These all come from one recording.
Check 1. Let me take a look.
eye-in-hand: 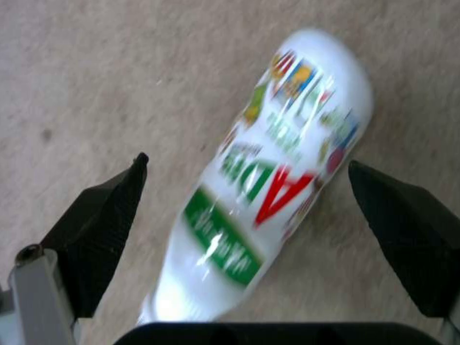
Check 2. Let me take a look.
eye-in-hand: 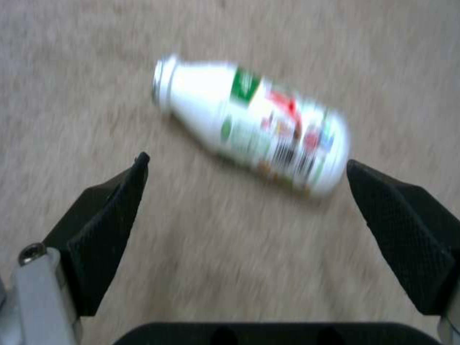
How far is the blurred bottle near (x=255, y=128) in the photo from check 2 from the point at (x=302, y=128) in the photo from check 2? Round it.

3 cm.

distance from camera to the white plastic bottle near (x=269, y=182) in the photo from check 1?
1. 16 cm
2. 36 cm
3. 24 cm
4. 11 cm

4. 11 cm

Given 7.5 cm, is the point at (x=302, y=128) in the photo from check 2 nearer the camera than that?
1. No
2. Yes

1. No

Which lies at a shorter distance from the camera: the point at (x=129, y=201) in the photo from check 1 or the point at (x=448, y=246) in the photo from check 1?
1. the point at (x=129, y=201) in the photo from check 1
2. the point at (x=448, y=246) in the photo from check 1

2. the point at (x=448, y=246) in the photo from check 1

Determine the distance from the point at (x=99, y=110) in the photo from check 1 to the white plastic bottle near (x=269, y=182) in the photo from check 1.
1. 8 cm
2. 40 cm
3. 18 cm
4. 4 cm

3. 18 cm

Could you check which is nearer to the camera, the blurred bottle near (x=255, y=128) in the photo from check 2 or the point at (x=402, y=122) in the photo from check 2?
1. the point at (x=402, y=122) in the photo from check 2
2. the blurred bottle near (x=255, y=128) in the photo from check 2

2. the blurred bottle near (x=255, y=128) in the photo from check 2

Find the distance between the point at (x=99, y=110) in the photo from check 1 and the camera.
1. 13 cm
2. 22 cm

2. 22 cm

